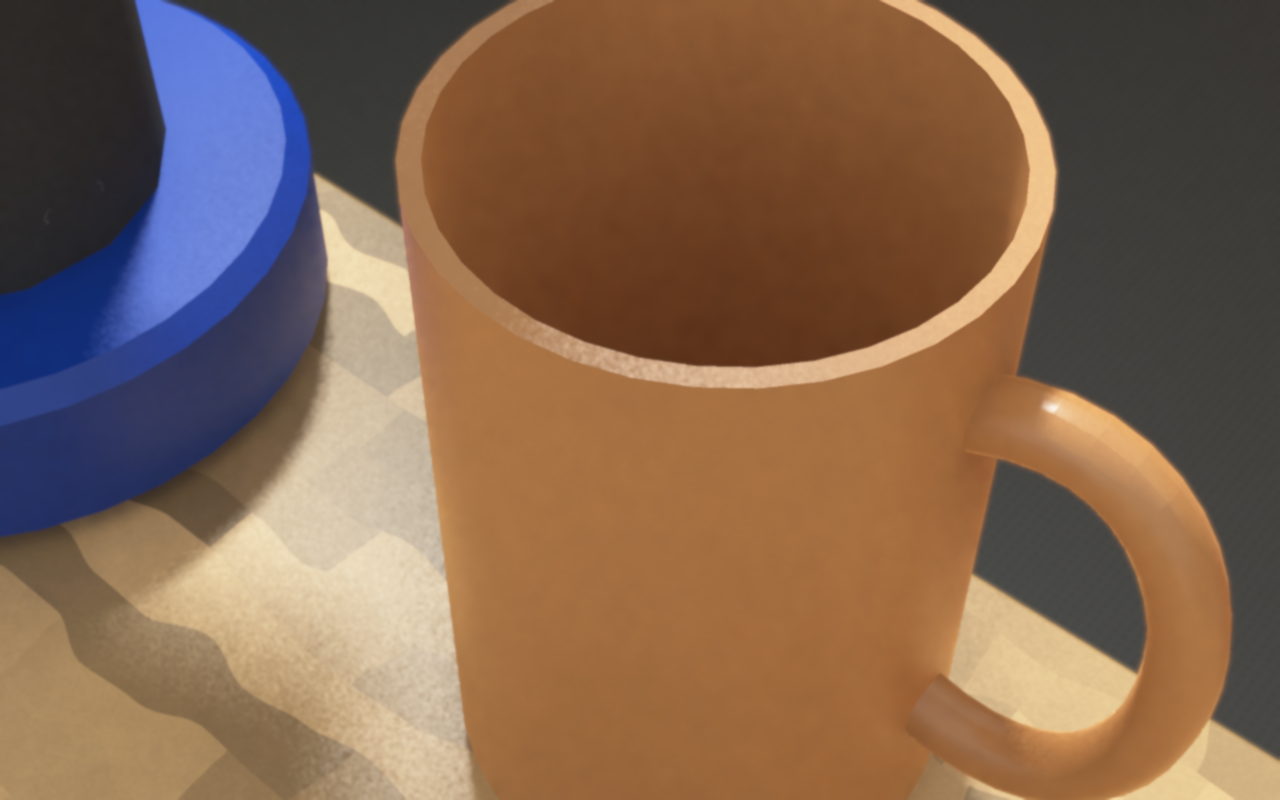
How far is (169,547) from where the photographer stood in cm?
32.3

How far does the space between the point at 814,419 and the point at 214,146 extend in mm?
176

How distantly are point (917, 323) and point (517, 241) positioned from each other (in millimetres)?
59

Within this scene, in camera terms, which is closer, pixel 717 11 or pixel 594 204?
pixel 717 11

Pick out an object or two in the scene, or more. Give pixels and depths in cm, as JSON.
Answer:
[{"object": "mug", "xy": [766, 498], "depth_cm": 21.0}]

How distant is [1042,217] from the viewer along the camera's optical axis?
214 millimetres

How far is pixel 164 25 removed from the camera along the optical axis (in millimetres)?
365

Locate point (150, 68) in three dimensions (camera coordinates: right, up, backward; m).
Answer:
(-0.087, 0.059, -0.332)

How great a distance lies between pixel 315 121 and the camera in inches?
72.06

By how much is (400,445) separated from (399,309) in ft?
0.115

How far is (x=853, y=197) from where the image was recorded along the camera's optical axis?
26.7 cm

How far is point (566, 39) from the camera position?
0.811 ft

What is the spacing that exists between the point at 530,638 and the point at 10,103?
0.406 feet

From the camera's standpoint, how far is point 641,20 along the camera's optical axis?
0.822 ft

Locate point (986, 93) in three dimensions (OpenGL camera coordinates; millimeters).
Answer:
(43, 38, -233)

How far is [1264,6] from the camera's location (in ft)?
6.430

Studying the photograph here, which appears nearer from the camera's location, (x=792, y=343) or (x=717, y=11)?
(x=717, y=11)
